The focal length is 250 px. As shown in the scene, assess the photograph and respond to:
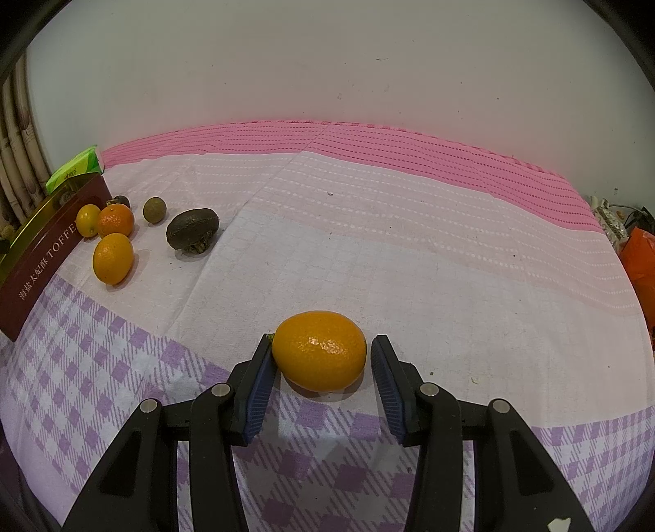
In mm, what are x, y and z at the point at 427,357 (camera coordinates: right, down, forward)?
(54, 42, 122)

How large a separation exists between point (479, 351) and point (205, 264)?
0.579 ft

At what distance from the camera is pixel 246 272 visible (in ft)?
0.51

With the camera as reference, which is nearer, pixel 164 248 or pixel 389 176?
pixel 164 248

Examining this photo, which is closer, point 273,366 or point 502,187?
point 273,366

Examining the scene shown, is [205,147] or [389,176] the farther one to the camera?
[205,147]

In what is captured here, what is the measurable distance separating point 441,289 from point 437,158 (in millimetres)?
228

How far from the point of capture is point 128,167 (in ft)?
1.02

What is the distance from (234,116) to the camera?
38.6cm

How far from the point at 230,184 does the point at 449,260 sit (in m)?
0.21

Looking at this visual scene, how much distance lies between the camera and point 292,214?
19.4cm

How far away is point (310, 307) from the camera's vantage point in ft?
0.47

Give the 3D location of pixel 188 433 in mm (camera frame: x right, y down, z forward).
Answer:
(-44, 50, 61)

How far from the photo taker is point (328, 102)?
34.3cm

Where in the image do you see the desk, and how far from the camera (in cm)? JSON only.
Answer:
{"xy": [369, 246], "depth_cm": 17.5}

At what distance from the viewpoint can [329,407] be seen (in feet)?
0.35

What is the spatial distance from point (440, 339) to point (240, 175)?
24.3 centimetres

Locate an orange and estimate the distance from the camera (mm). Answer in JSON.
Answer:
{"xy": [319, 350], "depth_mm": 96}

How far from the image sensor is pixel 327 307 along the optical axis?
0.14m
